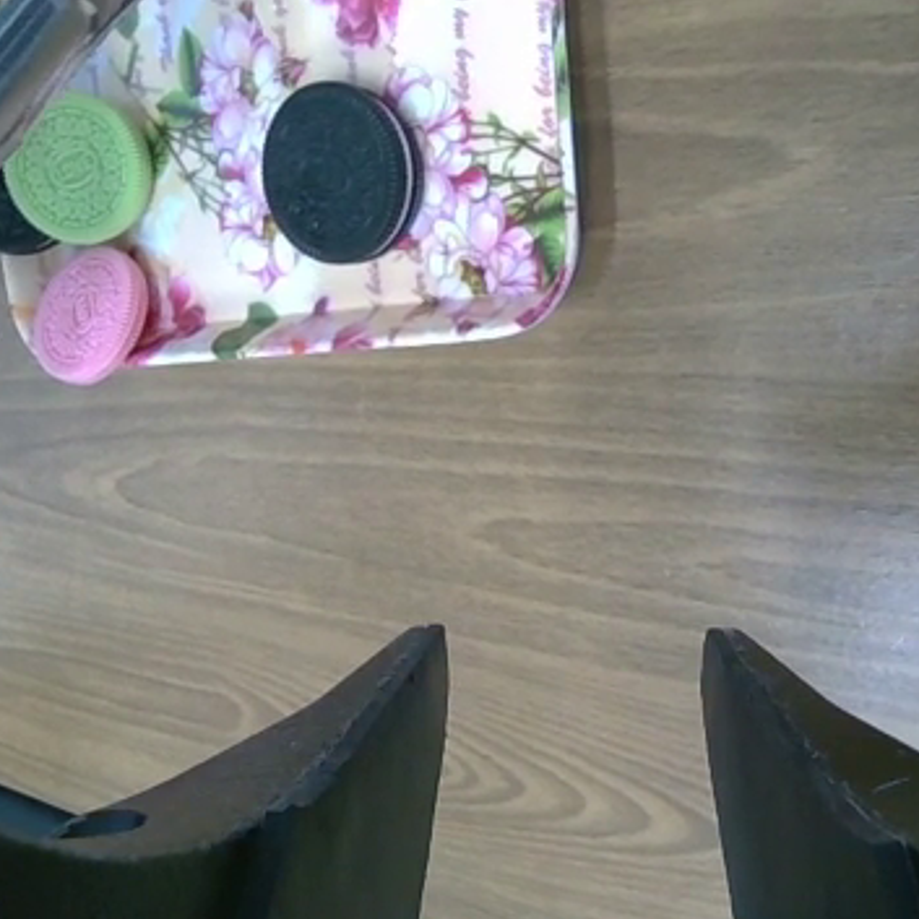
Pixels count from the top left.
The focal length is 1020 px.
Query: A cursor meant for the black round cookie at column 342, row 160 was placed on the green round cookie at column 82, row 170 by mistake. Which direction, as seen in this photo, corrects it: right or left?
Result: right
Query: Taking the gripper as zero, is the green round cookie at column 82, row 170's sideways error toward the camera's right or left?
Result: left
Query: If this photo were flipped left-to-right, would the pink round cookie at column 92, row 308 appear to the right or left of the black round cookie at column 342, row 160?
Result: right
